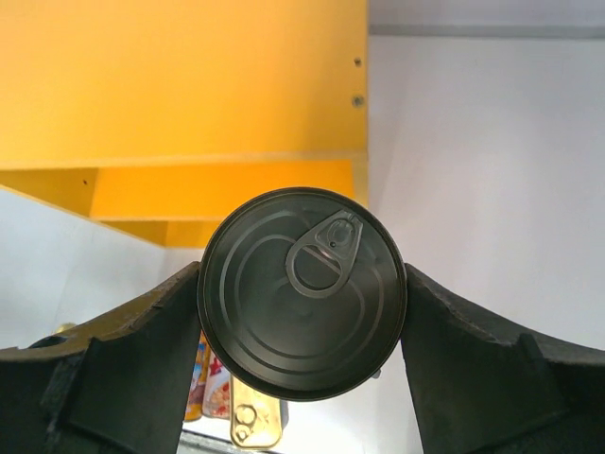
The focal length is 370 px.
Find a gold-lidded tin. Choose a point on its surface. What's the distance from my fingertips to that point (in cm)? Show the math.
Where the fingertips would meet: pixel (300, 268), depth ≈ 14.9 cm
Gold-lidded tin: pixel (255, 410), depth ≈ 37.7 cm
Forward = object depth - fingertip depth = 37.7 - 14.9 = 22.8 cm
Right of the fingertips ≈ -4.9 cm
Down from the fingertips ≈ 17.2 cm
Straight-line distance = √(forward² + right² + down²) = √(22.8² + (-4.9)² + 17.2²) = 29.0 cm
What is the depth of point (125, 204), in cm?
44.1
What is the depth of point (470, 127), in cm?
59.8
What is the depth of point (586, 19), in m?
0.60
